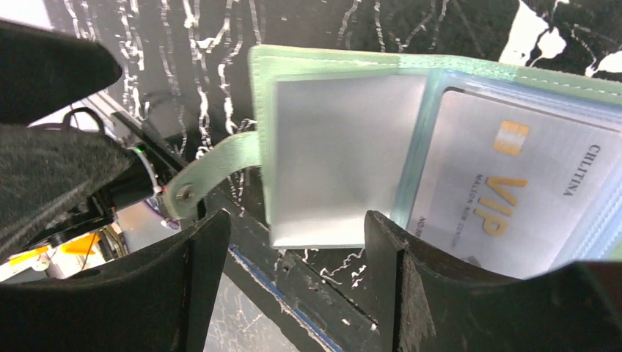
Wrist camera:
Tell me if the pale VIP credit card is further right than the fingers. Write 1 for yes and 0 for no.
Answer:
1
